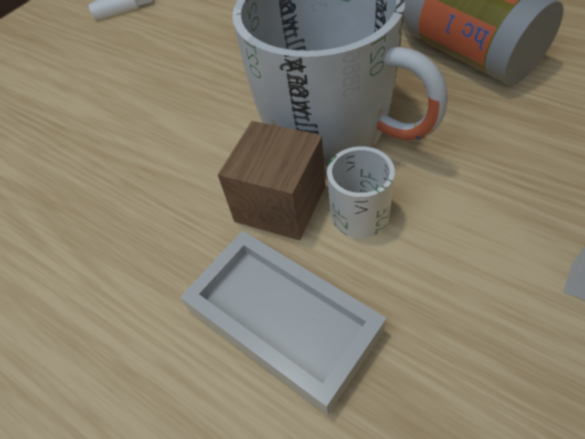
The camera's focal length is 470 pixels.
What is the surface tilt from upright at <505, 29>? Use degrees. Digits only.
39
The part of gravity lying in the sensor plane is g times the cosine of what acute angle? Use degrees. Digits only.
54
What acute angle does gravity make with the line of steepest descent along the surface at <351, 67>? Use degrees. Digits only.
0
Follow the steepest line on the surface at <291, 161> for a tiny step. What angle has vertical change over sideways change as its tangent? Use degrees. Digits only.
0
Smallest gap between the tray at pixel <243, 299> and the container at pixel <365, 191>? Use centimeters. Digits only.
4
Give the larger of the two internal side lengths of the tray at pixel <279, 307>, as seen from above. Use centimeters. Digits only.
8
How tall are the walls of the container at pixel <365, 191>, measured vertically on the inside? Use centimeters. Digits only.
4
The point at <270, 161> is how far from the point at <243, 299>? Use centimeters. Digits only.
7
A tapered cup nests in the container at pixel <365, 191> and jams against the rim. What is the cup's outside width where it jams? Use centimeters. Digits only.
3
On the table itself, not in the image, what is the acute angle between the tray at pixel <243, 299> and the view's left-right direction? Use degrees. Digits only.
37
